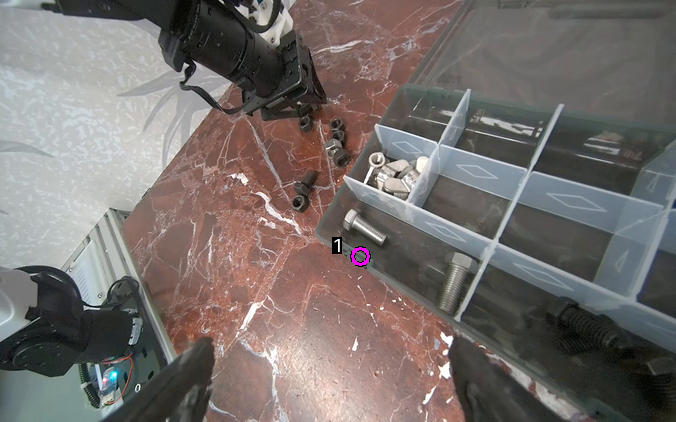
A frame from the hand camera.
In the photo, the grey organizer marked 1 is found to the right of the gripper.
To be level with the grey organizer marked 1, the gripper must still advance 12.2cm.
